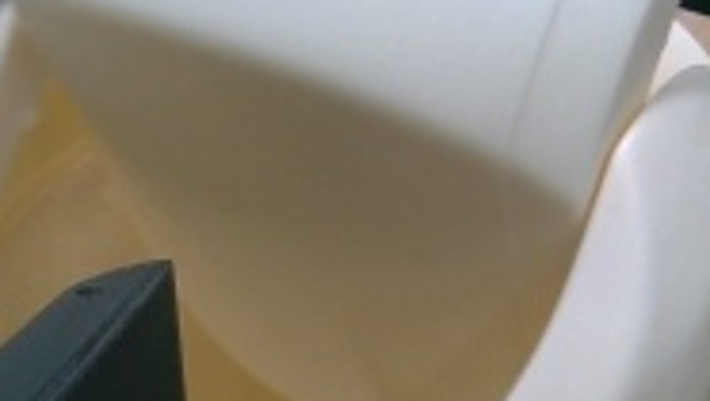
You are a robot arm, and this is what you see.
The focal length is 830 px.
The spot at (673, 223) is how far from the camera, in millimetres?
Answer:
About 88 millimetres
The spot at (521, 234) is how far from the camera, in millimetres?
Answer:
About 94 millimetres
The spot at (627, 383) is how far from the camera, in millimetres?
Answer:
About 85 millimetres
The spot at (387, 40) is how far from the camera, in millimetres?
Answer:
About 93 millimetres
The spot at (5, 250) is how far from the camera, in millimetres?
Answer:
About 141 millimetres
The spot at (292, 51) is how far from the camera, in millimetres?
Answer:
About 97 millimetres
